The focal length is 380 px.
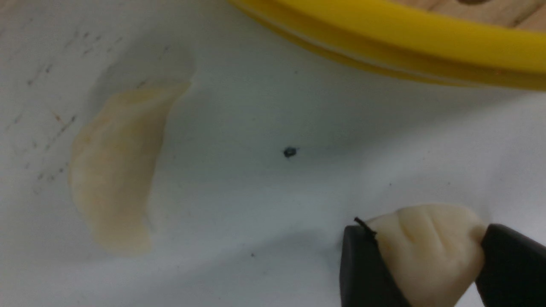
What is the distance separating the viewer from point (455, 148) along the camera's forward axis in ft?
0.40

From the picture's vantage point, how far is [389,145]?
0.408ft

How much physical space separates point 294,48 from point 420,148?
51 mm

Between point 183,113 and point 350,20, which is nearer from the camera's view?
point 350,20

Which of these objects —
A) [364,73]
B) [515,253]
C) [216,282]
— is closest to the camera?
[515,253]

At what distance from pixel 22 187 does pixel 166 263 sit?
61 mm

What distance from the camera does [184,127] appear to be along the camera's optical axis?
13.2 cm

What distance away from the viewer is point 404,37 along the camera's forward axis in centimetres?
10.3

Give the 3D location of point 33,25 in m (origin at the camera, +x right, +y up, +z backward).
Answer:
(-0.083, 0.046, -0.132)

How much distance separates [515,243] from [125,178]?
0.12 metres

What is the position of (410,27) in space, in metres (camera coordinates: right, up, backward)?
(0.036, 0.035, -0.102)

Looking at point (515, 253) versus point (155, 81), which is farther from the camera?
point (155, 81)

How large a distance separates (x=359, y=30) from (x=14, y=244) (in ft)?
0.49

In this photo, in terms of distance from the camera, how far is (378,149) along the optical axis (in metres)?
0.12

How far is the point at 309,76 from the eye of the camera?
123mm

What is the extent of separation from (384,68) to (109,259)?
0.12 metres

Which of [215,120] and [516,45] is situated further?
[215,120]

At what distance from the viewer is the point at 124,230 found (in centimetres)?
14.3

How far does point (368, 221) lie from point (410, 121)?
35mm

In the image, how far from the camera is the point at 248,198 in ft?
0.44

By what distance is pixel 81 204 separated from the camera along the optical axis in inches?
5.64

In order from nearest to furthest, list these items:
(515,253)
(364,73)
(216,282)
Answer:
(515,253) < (364,73) < (216,282)

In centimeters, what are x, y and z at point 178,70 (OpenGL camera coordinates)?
(-3.2, 2.9, -12.9)
